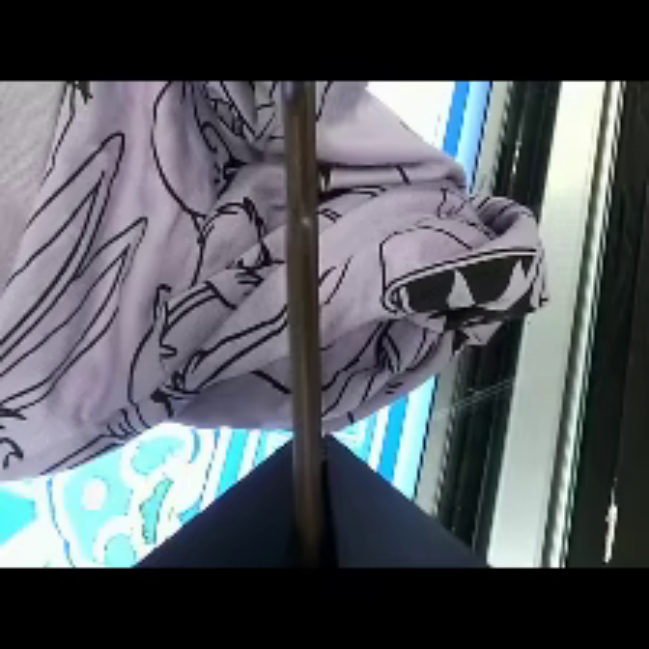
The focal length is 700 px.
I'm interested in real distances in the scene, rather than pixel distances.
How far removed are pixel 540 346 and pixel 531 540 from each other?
4.09 inches

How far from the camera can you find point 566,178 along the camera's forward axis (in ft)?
1.357

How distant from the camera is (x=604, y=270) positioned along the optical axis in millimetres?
395

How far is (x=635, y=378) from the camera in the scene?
370 mm

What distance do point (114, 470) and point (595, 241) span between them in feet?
0.960

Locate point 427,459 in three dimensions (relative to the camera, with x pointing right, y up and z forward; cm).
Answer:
(6.5, -6.4, 36.1)

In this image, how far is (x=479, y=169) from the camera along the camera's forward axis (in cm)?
41.1

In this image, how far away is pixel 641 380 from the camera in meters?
0.369

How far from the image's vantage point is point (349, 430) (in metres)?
0.357

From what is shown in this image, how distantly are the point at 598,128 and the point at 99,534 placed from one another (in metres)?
0.366

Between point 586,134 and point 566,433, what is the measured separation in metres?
0.185

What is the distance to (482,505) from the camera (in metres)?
0.357

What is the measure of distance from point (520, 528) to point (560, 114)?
0.249 meters

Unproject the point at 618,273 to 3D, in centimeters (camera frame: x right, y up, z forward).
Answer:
(17.8, 3.5, 39.2)

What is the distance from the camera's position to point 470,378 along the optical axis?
1.229ft

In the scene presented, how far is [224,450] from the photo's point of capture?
13.69 inches

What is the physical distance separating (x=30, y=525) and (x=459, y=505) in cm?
21.0

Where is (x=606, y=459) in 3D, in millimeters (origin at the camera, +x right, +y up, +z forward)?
(159, -64, 364)
